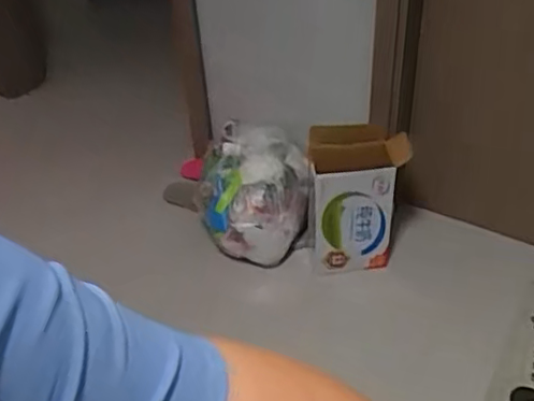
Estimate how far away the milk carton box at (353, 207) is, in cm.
162.6
